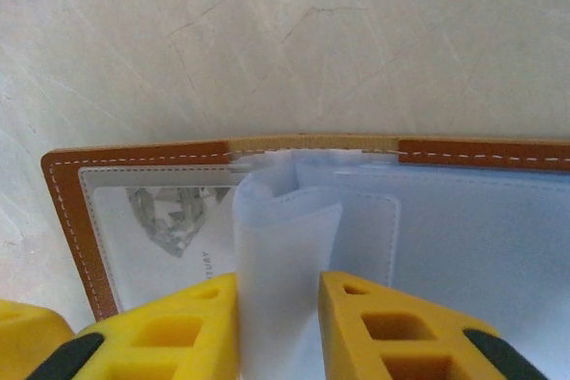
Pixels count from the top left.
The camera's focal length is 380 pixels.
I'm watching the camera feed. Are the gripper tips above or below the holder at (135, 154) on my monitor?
Below.
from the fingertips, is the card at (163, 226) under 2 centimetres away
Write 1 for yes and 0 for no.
0
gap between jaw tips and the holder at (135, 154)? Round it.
6 centimetres.
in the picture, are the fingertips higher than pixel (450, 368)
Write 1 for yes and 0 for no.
1.
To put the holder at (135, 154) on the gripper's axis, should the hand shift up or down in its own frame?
Up.
